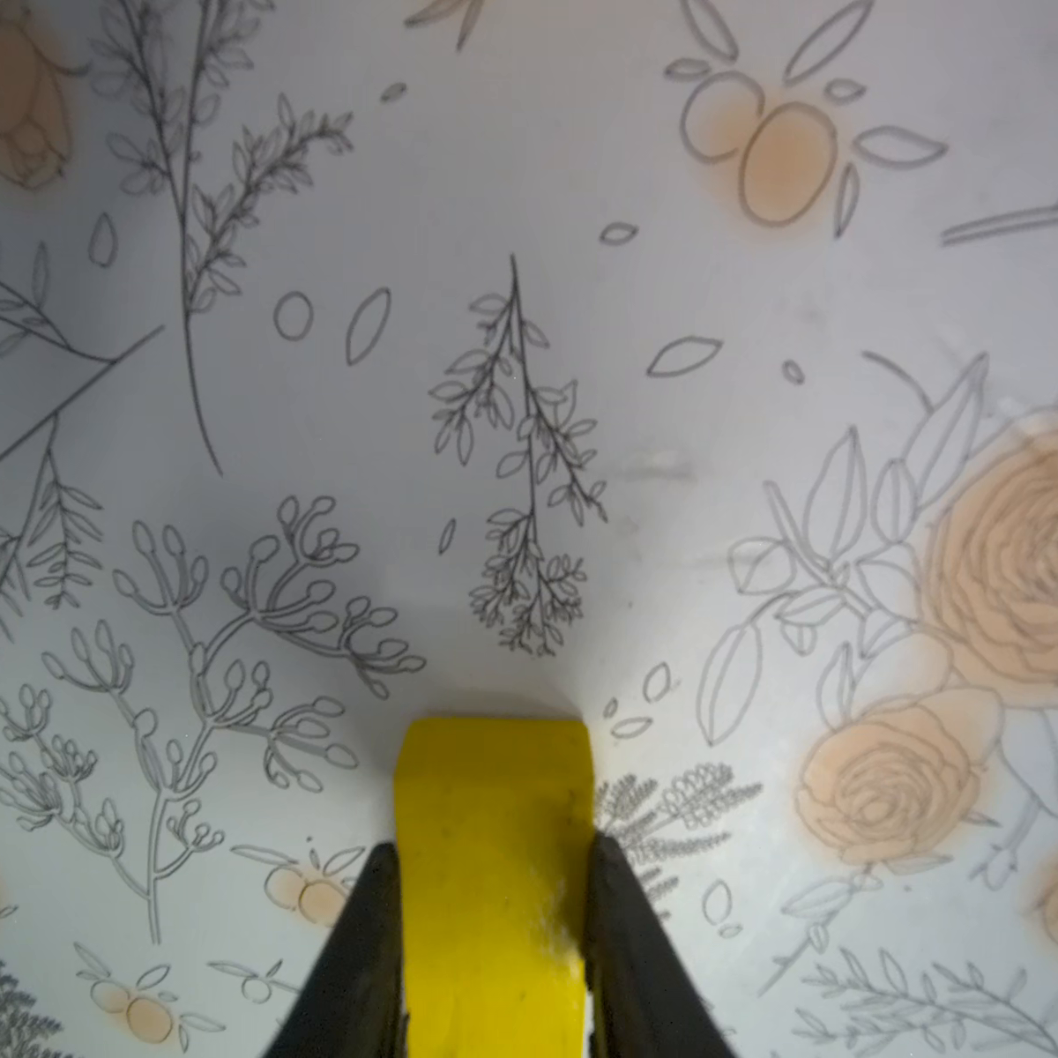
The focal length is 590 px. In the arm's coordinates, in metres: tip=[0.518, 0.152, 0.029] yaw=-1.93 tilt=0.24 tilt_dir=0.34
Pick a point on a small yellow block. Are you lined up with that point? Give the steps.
Small yellow block: at (493, 780)
Spot straight below the gripper: (495, 871)
Gap right in the image ~ 0.000 m
Gap up in the image ~ 0.017 m
Image right, in the arm's axes = (cos(yaw), sin(yaw)) = (cos(-1.93), sin(-1.93)) = (-0.352, -0.936)
Image up, in the arm's axes = (-sin(yaw), cos(yaw)) = (0.936, -0.352)
Move = gap right * image right + gap up * image up = 0.000 * (-0.352, -0.936) + 0.017 * (0.936, -0.352) = (0.016, -0.006) m
New position = tip + move = (0.518, 0.152) + (0.016, -0.006) = (0.534, 0.146) m
Distance to move = sqrt(0.016**2 + (-0.006)**2) = 0.017 m
Lined up (within 0.02 m)? 0.017 < 0.02, so yes
